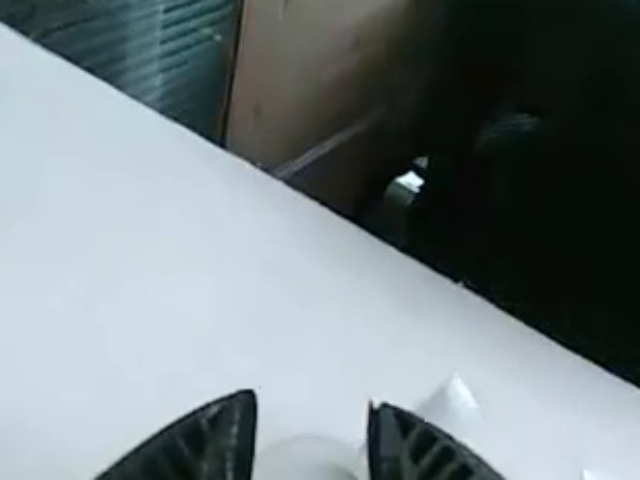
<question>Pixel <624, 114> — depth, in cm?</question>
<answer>63.4 centimeters</answer>
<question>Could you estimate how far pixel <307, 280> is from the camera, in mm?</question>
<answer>606 millimeters</answer>
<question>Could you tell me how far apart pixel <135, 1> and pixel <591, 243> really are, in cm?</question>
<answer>79.1 centimeters</answer>
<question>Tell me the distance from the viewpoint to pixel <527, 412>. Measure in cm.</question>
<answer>54.5 centimeters</answer>
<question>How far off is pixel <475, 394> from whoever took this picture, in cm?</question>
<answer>54.8 centimeters</answer>
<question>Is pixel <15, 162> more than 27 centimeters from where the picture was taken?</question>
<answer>yes</answer>
